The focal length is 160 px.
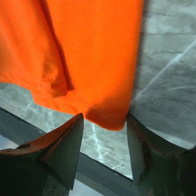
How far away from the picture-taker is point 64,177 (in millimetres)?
92

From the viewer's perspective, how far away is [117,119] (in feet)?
0.474

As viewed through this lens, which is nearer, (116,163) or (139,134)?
(139,134)

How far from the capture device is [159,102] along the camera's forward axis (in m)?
0.121

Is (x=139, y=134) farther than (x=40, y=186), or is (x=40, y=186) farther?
(x=139, y=134)

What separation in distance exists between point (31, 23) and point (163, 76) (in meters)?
0.101

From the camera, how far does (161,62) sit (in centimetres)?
10.1

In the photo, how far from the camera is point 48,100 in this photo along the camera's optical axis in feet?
0.572

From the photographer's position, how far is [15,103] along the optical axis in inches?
10.21

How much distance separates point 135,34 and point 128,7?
0.052ft

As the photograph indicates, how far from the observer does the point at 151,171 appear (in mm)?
58

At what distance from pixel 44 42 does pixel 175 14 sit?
9.1 cm

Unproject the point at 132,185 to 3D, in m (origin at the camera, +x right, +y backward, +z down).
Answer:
(0.051, -0.234, 0.130)

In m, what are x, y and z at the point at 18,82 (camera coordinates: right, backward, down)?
(-0.089, -0.189, -0.017)

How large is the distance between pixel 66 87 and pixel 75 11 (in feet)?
0.215

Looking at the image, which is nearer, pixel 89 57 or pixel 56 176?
pixel 56 176

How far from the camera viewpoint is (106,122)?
15.1 centimetres
